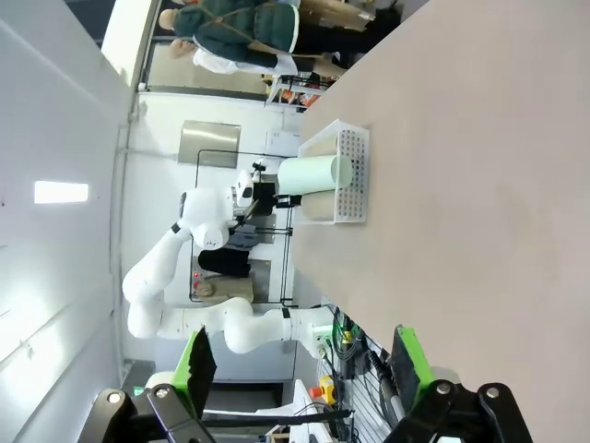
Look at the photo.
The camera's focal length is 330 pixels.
which nearer point column 39, row 162 or point column 525, row 383: Point column 525, row 383
closest between point column 275, row 229 and point column 444, row 248: Point column 444, row 248
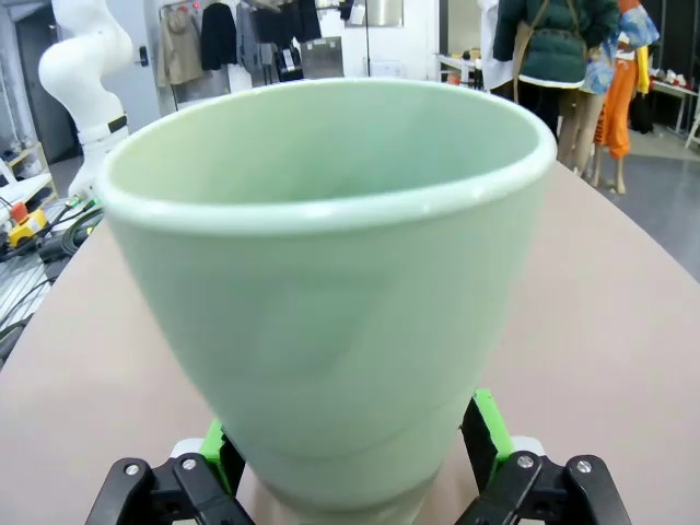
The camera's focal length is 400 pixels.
which nearer point column 131, row 287 or point column 168, row 435: Point column 168, row 435
closest between point column 230, row 459 and point column 30, row 105: Point column 230, row 459
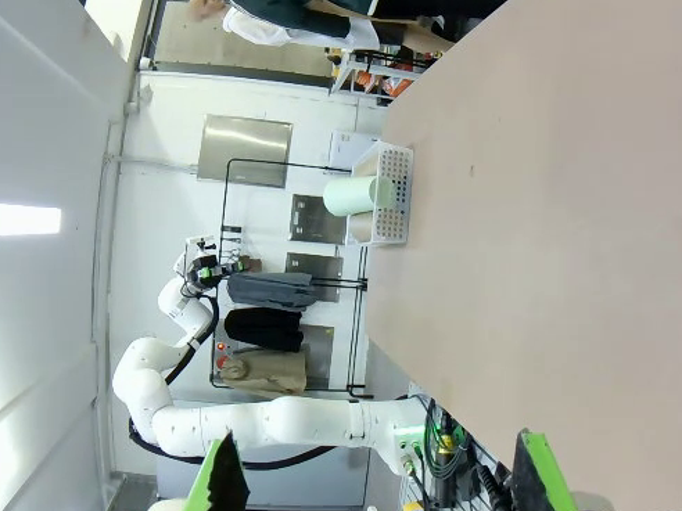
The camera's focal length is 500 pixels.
which nearer point column 398, row 377 or point column 316, row 414: Point column 316, row 414
closest between point column 422, row 420 and point column 82, row 86: Point column 422, row 420
